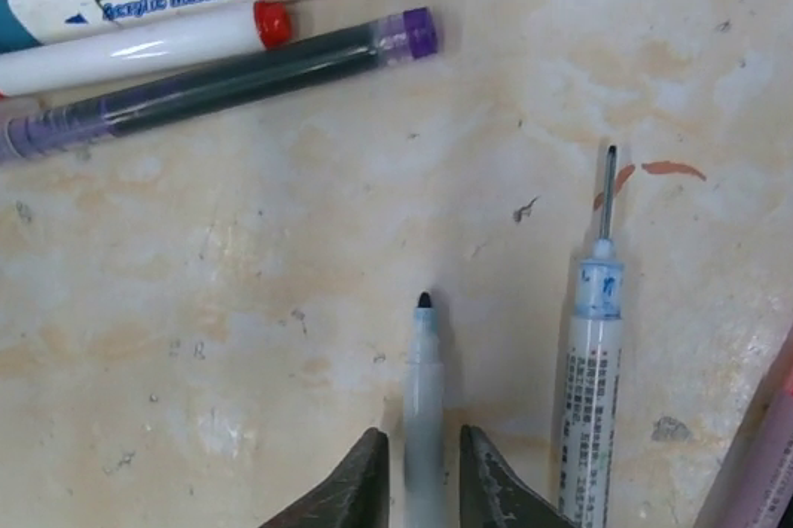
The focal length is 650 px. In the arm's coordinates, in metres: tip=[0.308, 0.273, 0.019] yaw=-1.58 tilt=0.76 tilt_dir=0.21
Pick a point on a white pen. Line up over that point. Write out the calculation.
White pen: pixel (423, 381)
Spot straight below the gripper: (427, 440)
Error right in the image: about -0.001 m
Error up in the image: about 0.014 m
Image right, in the arm's axes = (cos(yaw), sin(yaw)) = (cos(-1.58), sin(-1.58)) = (-0.009, -1.000)
Image up, in the arm's axes = (-sin(yaw), cos(yaw)) = (1.000, -0.009)
Move = error right * image right + error up * image up = -0.001 * (-0.009, -1.000) + 0.014 * (1.000, -0.009) = (0.014, 0.001) m
Target = tip + move = (0.308, 0.273) + (0.014, 0.001) = (0.322, 0.274) m
Distance to move = sqrt(0.014^2 + 0.001^2) = 0.014 m
Lined up already (within 0.02 m)? 0.014 < 0.02, so yes
